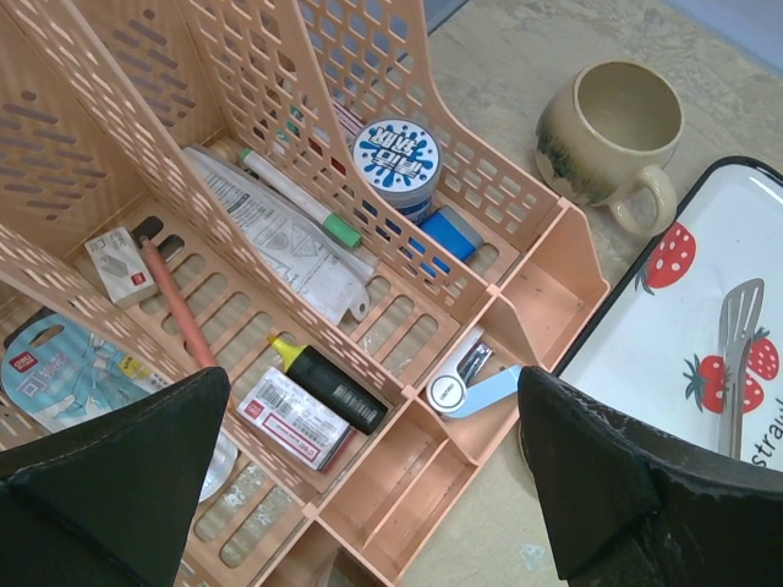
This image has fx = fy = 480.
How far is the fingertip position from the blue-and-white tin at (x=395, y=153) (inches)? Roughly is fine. 9
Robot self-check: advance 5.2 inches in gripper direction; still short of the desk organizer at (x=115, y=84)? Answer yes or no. No
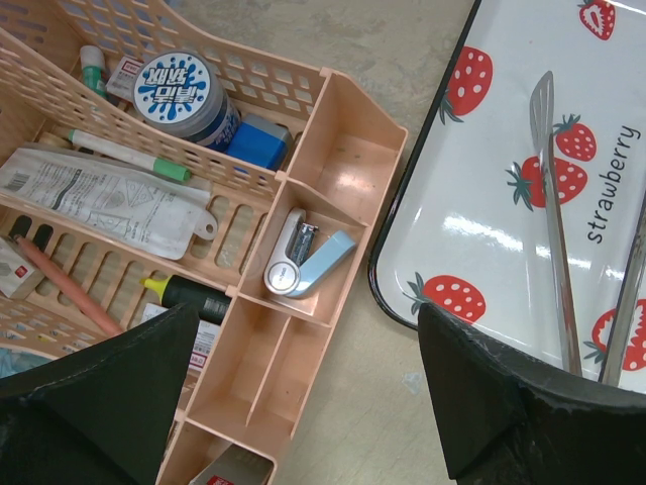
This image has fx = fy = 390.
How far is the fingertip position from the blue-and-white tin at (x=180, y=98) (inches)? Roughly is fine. 9
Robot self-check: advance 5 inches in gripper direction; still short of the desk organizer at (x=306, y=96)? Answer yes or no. Yes
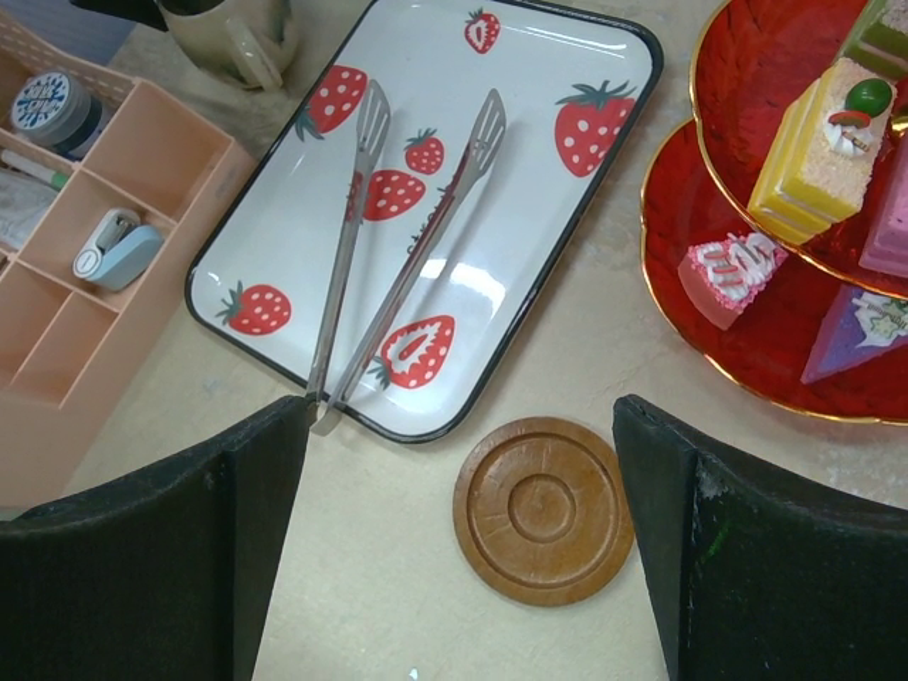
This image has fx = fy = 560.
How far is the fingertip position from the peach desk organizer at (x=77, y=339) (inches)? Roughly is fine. 16
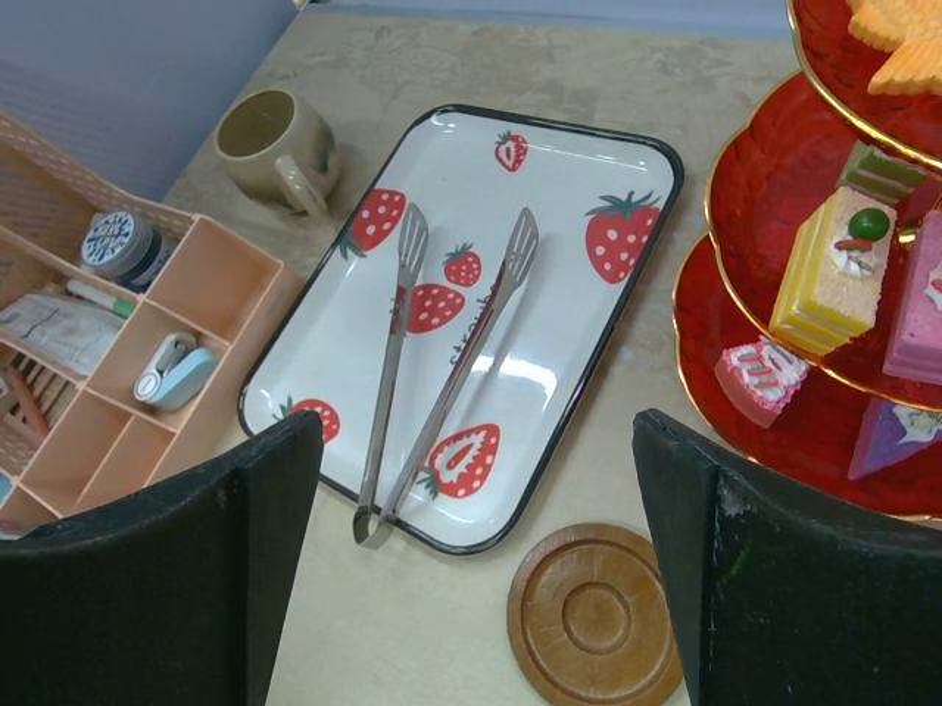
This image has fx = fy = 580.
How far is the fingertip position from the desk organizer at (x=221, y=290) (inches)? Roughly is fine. 17
